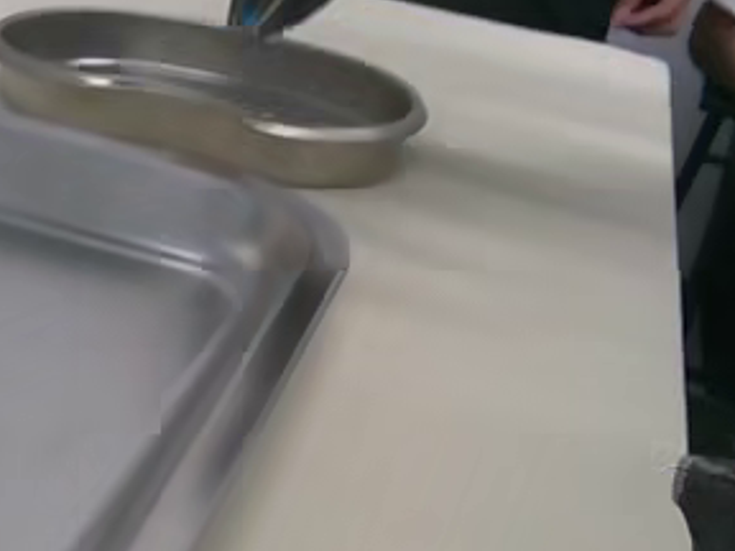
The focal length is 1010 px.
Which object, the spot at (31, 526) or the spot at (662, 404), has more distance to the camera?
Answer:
The spot at (662, 404)
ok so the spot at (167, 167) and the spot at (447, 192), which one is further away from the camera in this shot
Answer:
The spot at (447, 192)
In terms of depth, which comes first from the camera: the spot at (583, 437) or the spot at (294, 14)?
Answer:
The spot at (583, 437)
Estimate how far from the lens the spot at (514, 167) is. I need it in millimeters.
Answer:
428 mm
